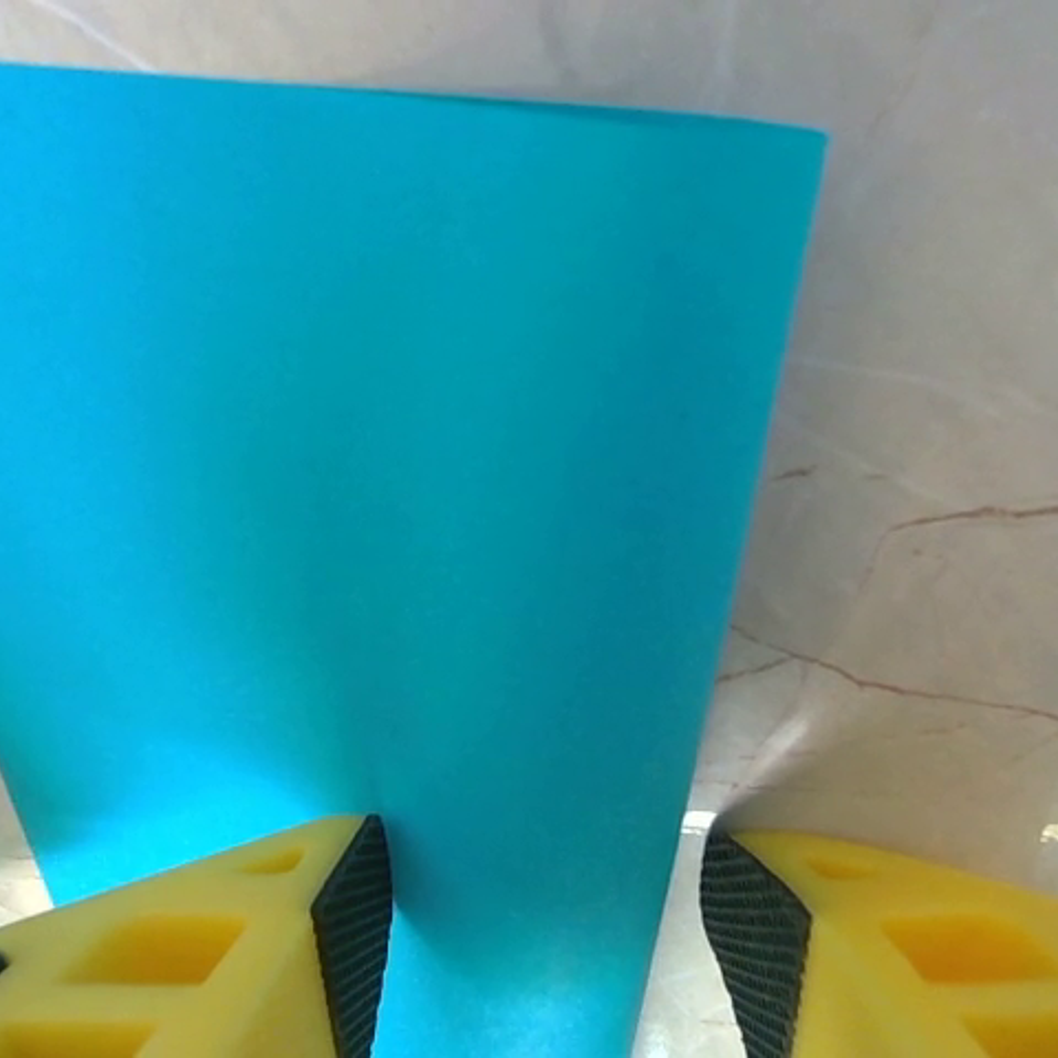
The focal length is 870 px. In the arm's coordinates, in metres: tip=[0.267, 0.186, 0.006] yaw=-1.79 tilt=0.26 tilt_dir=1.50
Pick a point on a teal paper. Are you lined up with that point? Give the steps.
Teal paper: at (318, 424)
Where the gripper would land: (558, 858)
Gap right in the image ≈ -0.020 m
Gap up in the image ≈ 0.049 m
Image right, in the arm's axes = (cos(yaw), sin(yaw)) = (cos(-1.79), sin(-1.79)) = (-0.217, -0.976)
Image up, in the arm's axes = (-sin(yaw), cos(yaw)) = (0.976, -0.217)
Move = gap right × image right + gap up × image up = -0.020 × (-0.217, -0.976) + 0.049 × (0.976, -0.217) = (0.052, 0.009) m
Target = tip + move = (0.267, 0.186) + (0.052, 0.009) = (0.319, 0.195) m
Distance to move = √(0.052² + 0.009²) = 0.053 m
Lined up (within 0.02 m)? 0.053 ≥ 0.02, so no
